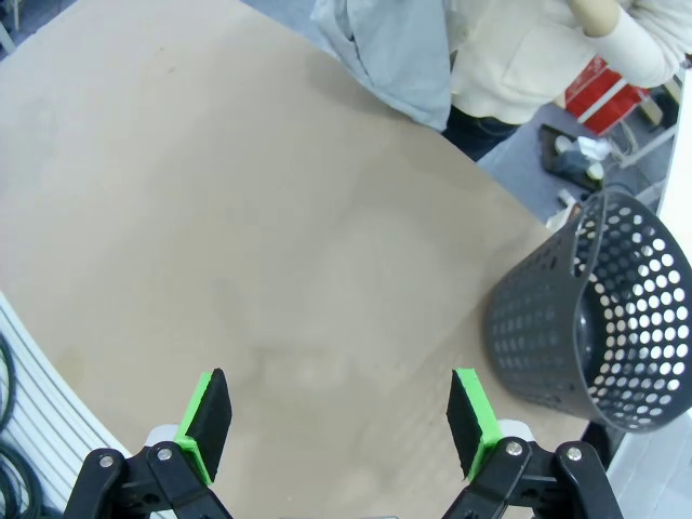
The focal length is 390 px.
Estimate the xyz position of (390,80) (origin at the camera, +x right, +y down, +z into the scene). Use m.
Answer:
(0.059, -0.251, 0.473)

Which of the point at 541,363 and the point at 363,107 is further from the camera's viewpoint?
the point at 363,107

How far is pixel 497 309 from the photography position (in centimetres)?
43.7

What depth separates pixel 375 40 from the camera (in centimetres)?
43.7

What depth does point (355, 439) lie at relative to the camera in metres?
0.426

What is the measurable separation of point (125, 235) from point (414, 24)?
1.435 ft

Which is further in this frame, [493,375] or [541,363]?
[493,375]

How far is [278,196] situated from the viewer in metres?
0.479

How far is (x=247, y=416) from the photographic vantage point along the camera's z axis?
412 millimetres

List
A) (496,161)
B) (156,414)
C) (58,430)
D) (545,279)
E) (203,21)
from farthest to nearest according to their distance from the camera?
1. (496,161)
2. (203,21)
3. (58,430)
4. (156,414)
5. (545,279)

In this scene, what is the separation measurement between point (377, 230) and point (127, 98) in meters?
0.419

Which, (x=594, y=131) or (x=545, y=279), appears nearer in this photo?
(x=545, y=279)

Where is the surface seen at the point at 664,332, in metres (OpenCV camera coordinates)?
(0.405, 0.078, 0.376)

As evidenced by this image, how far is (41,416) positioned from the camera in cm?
46.6

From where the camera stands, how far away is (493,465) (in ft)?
0.266

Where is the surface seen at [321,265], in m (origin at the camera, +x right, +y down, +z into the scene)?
(-0.029, -0.007, 0.468)

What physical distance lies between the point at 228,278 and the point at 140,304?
0.114 metres

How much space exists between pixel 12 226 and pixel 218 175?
1.057 feet

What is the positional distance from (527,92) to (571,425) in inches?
19.18

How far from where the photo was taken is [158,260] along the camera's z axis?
0.436m

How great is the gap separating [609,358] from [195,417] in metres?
0.557

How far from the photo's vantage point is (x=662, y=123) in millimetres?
1979

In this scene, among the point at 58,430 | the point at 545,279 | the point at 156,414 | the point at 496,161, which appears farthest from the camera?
the point at 496,161
